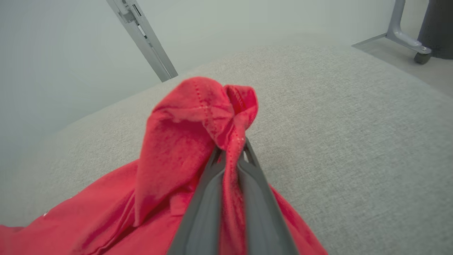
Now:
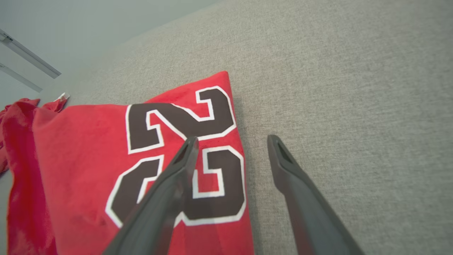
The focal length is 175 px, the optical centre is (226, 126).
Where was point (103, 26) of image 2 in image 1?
[36, 114]
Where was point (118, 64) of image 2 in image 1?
[35, 163]
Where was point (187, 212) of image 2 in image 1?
out of view
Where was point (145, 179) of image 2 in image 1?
out of view
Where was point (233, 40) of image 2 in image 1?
[124, 139]
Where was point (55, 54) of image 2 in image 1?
out of view
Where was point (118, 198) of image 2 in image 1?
out of view
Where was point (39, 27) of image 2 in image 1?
out of view
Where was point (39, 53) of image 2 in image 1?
out of view
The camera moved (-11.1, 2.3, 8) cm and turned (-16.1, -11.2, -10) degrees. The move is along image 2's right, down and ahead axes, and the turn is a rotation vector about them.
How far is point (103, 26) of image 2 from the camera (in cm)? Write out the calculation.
Match in image 1: (36, 114)
Lens distortion: too large to triangulate
Depth by eye: about 67.9 cm
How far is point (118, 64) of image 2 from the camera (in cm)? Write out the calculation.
Match in image 1: (35, 163)
Lens distortion: too large to triangulate
Depth by eye: about 31.4 cm
